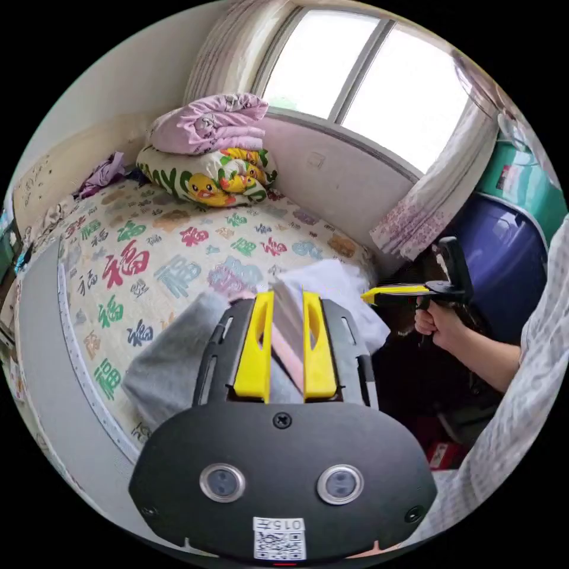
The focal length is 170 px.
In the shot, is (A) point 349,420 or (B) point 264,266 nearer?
(A) point 349,420

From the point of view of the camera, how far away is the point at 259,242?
30.55 inches

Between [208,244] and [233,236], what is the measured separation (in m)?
0.129

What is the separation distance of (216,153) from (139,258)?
586 millimetres

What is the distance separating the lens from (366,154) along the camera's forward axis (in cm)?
69.8

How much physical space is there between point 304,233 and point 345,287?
48.7 cm

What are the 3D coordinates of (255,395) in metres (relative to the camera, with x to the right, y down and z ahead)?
(-0.013, 0.043, 0.060)

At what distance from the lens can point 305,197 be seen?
1048 mm

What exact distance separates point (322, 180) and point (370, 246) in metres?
0.535

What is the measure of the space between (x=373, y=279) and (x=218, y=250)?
0.842 metres

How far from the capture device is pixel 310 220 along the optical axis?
104.6 cm

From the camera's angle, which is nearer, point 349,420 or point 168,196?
point 349,420

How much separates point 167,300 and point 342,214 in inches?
41.89

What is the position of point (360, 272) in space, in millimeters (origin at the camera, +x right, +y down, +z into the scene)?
(421, -95, 879)

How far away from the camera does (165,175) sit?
629mm

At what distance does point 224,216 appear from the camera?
0.817 metres

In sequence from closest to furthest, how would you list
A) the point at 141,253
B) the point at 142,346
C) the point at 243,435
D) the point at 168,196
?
the point at 243,435 → the point at 142,346 → the point at 141,253 → the point at 168,196

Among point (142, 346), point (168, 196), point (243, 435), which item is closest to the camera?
point (243, 435)

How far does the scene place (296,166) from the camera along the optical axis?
3.072ft

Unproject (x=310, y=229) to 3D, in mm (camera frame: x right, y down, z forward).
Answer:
(150, -375, 983)

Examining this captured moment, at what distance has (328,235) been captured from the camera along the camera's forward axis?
39.61 inches

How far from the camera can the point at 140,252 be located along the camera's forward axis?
20.89 inches

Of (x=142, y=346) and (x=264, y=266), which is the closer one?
(x=142, y=346)
